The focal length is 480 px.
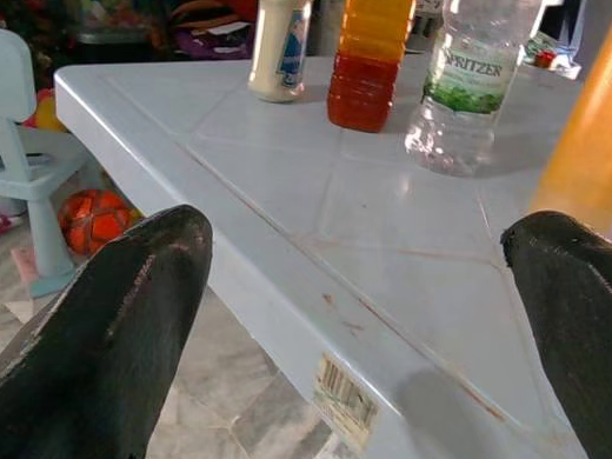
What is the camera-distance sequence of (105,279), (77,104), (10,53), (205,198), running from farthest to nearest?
(10,53)
(77,104)
(205,198)
(105,279)

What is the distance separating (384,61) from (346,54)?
3.0cm

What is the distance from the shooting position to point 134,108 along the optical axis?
37.1 cm

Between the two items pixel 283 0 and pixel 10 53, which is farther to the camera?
pixel 10 53

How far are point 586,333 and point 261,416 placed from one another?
3.340 feet

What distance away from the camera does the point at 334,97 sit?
0.394 m

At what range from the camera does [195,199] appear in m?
0.272

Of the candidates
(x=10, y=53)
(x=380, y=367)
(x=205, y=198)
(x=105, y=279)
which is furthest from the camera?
(x=10, y=53)

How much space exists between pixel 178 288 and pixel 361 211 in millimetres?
215

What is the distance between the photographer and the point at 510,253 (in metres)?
0.103

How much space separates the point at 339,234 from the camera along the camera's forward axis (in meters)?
0.264

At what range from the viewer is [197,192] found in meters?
0.279

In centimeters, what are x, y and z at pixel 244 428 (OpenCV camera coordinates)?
(-12.3, 39.8, 98.6)

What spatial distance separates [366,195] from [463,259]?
0.254 ft

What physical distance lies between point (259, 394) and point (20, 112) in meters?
0.761

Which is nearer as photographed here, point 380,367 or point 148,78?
point 380,367

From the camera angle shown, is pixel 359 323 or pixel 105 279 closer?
pixel 105 279

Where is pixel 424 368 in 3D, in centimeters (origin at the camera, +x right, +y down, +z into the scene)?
(4.7, 5.5, 19.0)

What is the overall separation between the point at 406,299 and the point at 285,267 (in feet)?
0.194

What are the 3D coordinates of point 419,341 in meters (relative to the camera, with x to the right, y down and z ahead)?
(0.048, 0.047, 0.202)

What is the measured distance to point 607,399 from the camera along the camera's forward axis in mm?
70

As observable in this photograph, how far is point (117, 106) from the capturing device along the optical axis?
14.57 inches

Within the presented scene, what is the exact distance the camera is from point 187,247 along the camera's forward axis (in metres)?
0.089
